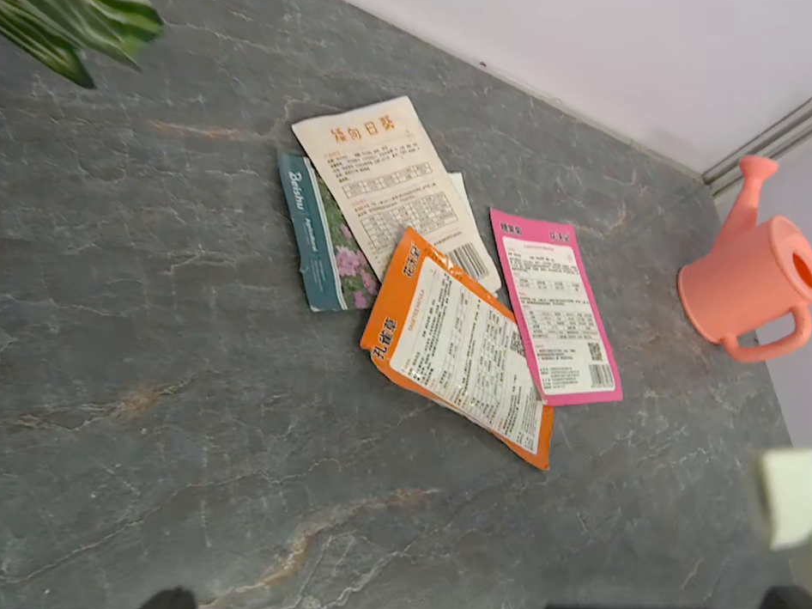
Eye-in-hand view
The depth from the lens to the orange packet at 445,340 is 17 in.
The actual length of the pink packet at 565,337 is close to 7 in.
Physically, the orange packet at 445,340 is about 7 in in length.
